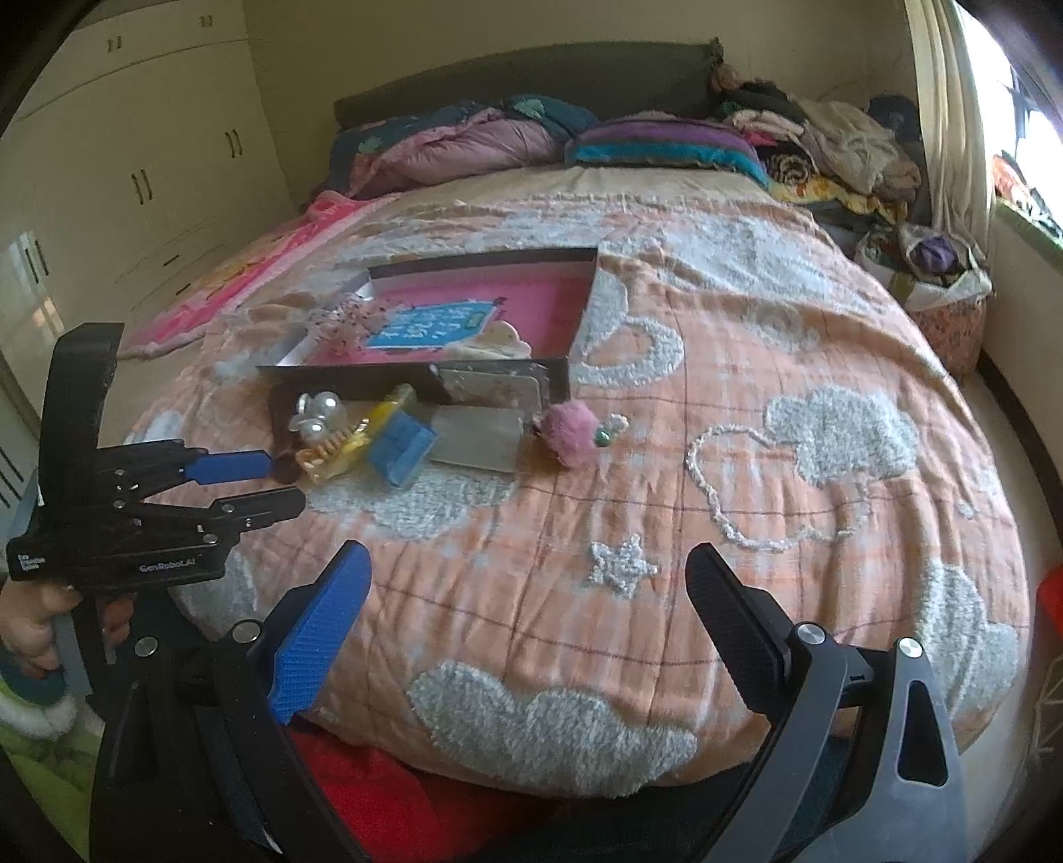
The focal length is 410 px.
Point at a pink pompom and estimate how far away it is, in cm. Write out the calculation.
Position in the image: (566, 427)
Opposite edges: (552, 406), (593, 457)
Size in the image = √((593 - 552)² + (457 - 406)²) = 65 px
Physical size ≈ 3.9 cm
Depth = focal length × physical size / size in the image = 410 × 3.9 / 65 = 24.6 cm
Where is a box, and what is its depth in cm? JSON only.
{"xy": [529, 289], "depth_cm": 41.9}
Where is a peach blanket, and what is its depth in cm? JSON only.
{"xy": [529, 645], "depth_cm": 18.1}
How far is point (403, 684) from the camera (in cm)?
18.2
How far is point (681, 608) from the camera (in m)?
0.177
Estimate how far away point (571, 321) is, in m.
0.354
